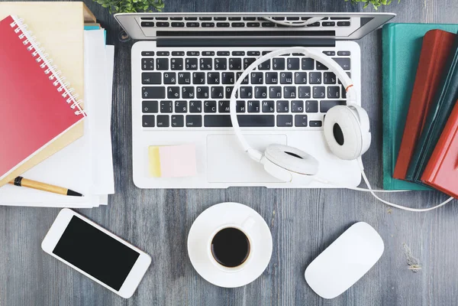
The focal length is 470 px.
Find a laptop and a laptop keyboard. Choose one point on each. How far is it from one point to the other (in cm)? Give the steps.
Laptop: at (266, 98), depth ~ 61.1 cm
Laptop keyboard: at (257, 97), depth ~ 61.2 cm
Gap in the image plane ~ 1.1 cm
Depth gap = 61.2 - 61.1 = 0.1 cm
Total distance = sqrt(gap in the image plane**2 + depth gap**2) = sqrt(1.1**2 + 0.1**2) = 1.1 cm
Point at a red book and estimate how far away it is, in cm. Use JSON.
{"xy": [424, 92], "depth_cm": 58.7}
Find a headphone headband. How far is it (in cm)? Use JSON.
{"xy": [279, 53], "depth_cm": 59.0}
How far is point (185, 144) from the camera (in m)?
0.605
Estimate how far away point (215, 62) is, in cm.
61.1
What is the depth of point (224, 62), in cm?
61.1
